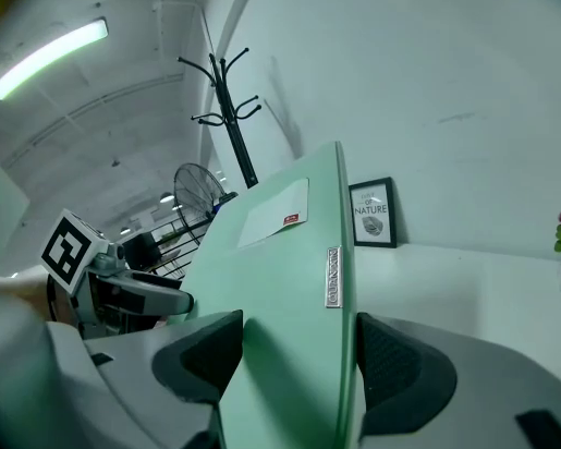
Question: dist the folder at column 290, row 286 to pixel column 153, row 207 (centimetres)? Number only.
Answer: 461.2

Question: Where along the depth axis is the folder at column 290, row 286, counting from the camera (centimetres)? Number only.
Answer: 9.4

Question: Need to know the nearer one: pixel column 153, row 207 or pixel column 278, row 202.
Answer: pixel column 278, row 202

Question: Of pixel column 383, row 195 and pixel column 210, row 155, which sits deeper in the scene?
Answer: pixel column 210, row 155

